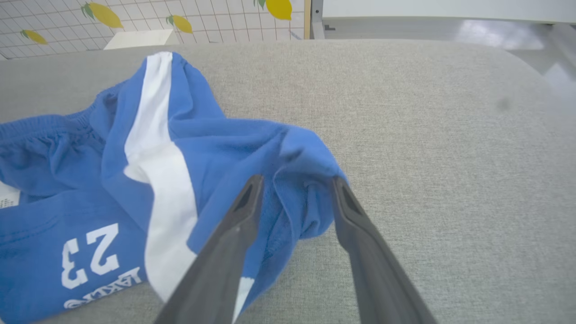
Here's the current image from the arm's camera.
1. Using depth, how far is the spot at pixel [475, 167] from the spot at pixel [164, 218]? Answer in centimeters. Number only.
24.8
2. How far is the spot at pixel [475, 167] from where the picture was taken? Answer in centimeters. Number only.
19.5
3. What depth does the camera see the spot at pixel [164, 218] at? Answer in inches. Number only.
4.9
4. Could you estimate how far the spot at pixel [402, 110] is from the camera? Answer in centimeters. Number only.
23.0
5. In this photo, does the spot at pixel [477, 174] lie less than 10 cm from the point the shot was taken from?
Nope.
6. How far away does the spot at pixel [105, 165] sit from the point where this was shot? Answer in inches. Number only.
6.3
